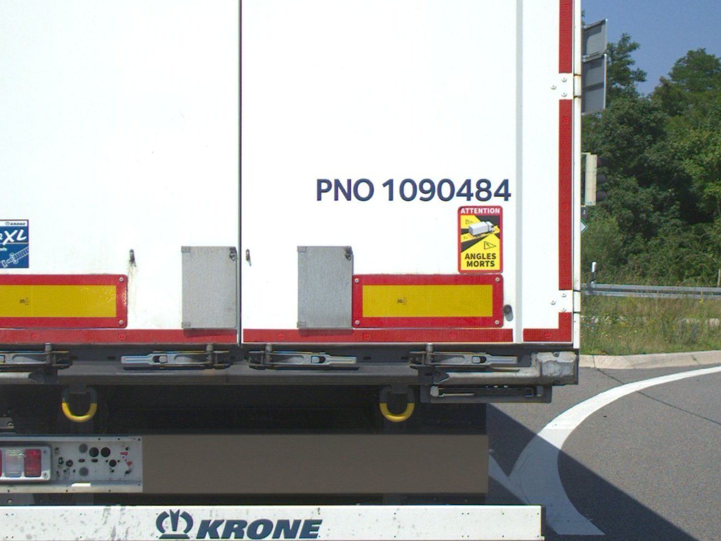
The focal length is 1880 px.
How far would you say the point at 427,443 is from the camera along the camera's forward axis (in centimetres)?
942

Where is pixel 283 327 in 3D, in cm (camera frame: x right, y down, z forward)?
(-30, 22, 733)

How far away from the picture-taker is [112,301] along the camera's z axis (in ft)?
22.7

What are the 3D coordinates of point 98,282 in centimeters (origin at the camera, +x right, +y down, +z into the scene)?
(-101, 4, 725)

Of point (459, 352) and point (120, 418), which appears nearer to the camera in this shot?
point (459, 352)

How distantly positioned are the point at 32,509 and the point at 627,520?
362cm

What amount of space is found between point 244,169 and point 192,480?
121cm

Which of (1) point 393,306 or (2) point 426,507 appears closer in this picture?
(1) point 393,306

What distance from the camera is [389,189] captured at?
24.1 ft

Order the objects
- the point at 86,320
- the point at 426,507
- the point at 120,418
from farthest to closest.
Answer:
the point at 426,507 → the point at 120,418 → the point at 86,320

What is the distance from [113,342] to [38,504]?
272 cm

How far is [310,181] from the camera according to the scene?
7.19 m

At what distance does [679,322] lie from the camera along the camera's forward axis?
27.9 metres

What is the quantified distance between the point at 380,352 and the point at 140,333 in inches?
35.2

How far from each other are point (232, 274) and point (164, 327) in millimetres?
383

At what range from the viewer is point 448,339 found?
706 centimetres

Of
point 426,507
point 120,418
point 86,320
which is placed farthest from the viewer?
point 426,507

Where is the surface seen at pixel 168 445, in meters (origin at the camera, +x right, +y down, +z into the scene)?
(-1.01, 0.91, 9.89)

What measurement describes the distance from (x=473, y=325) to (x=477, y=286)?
0.22 meters

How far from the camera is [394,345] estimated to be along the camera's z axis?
23.0 feet

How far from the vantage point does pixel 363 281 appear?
7.36 meters

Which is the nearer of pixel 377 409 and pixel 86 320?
pixel 86 320

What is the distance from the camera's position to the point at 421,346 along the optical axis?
7.02 metres
